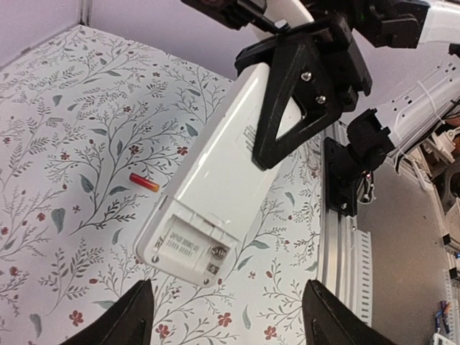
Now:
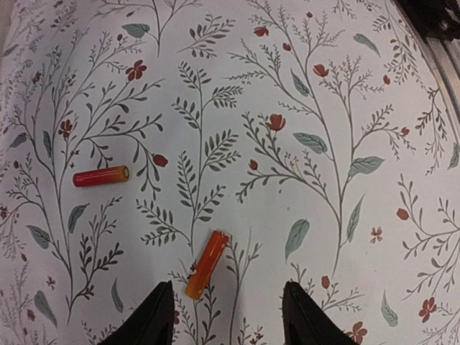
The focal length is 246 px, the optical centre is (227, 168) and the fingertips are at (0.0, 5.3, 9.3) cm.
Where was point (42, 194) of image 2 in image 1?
[102, 167]
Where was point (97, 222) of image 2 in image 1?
[129, 199]
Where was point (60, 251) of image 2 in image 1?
[96, 198]
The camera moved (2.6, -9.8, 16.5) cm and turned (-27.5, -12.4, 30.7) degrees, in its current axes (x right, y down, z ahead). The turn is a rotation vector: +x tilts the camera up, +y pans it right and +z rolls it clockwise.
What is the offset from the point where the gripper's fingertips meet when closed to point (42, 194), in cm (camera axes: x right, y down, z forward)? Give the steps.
Same point in image 1: (102, 167)
Lens distortion: too large to triangulate
Estimated depth ≈ 15.9 cm
Right of the camera ≈ -15.0 cm
Down from the camera ≈ 2.1 cm
From the fingertips = (right, down, depth) - fingertips = (-15.0, 2.1, 15.9) - (0.0, 5.3, 9.3) = (-15.0, -3.2, 6.6) cm
Between the fingers? no
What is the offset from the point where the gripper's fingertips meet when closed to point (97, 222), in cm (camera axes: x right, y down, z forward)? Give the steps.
Same point in image 1: (129, 199)
Lens distortion: large, but it mostly cancels out here
Corrected for the turn = (129, 199) rotated by (27.5, 12.4, -30.7) degrees = (181, 116)
Shift in y = 116 - 222 = -106 px
Pixels from centre = 116 - 168 = -52 px
Depth = (focal length * move down - pixels from centre * move ahead) / shift = (246 * (-9.8) - (-52) * 16.5) / (-106) = (-2410.8 - (-858)) / (-106) = -1552.8 / (-106) = 14.6 cm
Right of the camera ≈ -8.7 cm
Down from the camera ≈ 3.6 cm
From the fingertips = (right, down, depth) - fingertips = (-8.7, 3.6, 14.6) - (0.0, 5.3, 9.3) = (-8.7, -1.7, 5.3) cm
Between the fingers? no
